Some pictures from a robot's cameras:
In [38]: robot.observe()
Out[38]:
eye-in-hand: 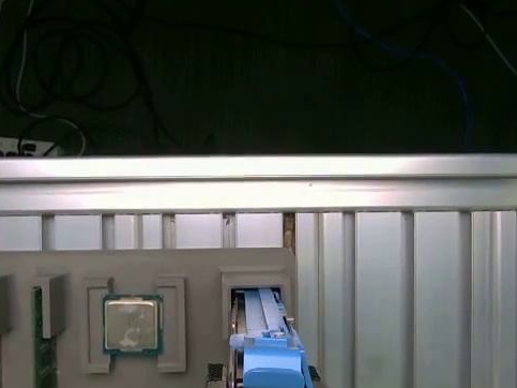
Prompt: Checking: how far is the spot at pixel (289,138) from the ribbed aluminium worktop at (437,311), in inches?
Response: About 34.0 inches apart.

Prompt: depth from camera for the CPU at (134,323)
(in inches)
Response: Depth: 10.0 inches.

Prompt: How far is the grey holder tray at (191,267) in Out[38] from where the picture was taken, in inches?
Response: Approximately 10.6 inches.

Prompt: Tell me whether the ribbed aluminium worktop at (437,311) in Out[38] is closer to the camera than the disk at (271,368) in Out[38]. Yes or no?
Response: no

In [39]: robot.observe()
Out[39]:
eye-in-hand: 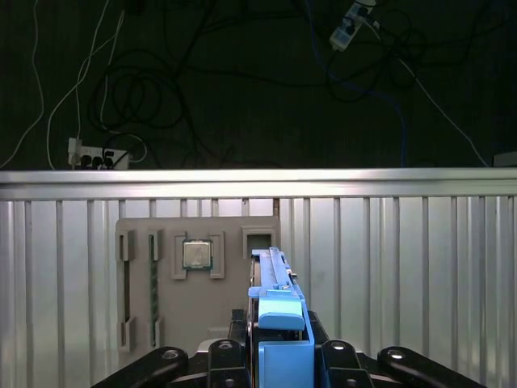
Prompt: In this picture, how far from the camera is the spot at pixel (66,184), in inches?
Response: It's 16.0 inches away.

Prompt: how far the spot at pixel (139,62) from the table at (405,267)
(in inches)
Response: roughly 47.2 inches

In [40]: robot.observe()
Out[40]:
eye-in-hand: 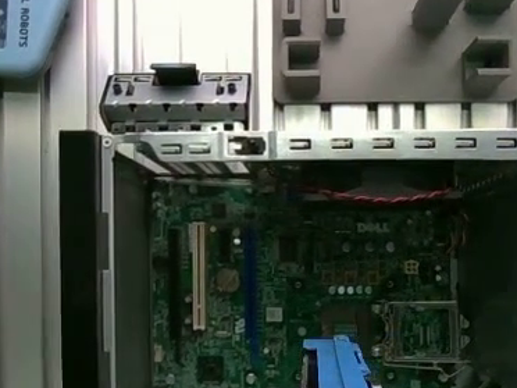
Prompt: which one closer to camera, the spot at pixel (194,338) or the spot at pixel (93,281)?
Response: I'd say the spot at pixel (93,281).

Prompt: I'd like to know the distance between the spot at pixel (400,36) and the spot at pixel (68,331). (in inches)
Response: Straight line: 13.6 inches.

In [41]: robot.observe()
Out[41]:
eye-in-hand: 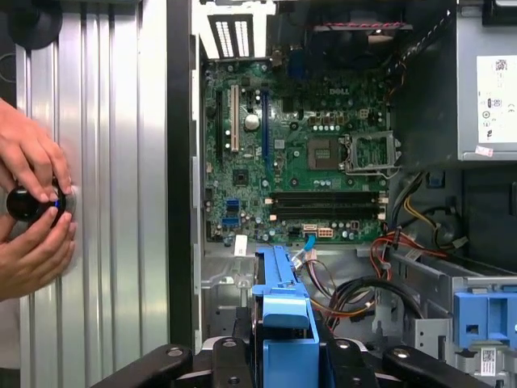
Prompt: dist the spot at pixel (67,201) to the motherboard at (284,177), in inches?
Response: About 11.8 inches.

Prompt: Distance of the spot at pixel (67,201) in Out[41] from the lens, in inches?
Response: Close to 17.1 inches.

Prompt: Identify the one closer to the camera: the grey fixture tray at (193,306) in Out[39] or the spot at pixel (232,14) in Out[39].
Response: It's the grey fixture tray at (193,306) in Out[39].

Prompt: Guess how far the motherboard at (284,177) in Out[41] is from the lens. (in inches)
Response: Approximately 16.7 inches.

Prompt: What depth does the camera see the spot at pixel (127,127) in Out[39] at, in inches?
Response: It's roughly 48.0 inches from the lens.

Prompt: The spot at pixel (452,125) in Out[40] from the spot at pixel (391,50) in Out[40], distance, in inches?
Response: I get 3.2 inches.

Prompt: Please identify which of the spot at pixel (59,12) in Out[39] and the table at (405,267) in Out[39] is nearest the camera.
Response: The table at (405,267) in Out[39] is nearer.

